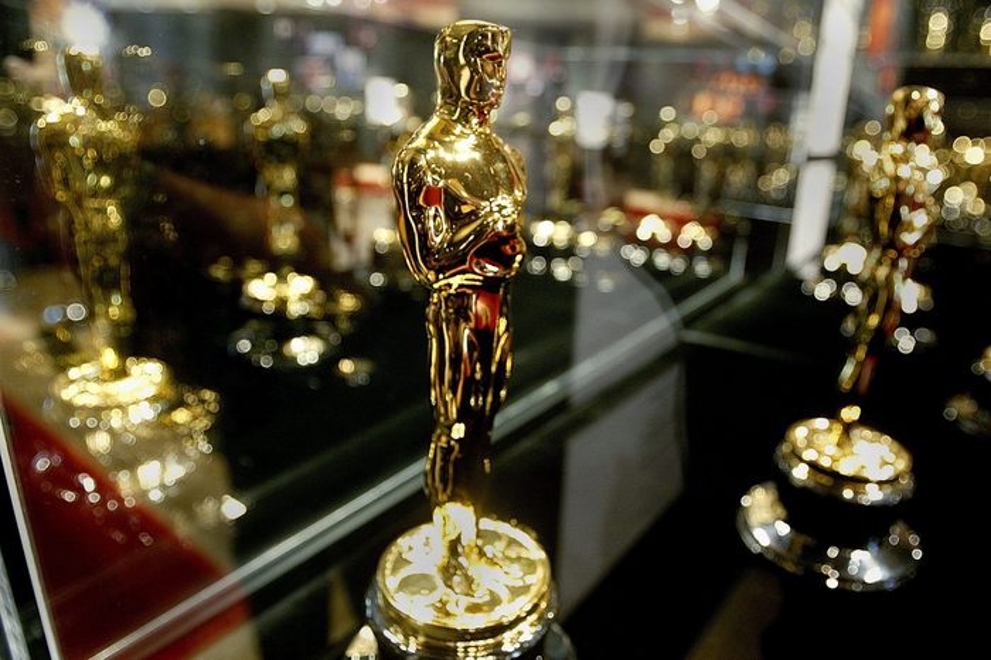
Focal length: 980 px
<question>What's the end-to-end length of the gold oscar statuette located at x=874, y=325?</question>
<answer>33.5 centimeters end to end.</answer>
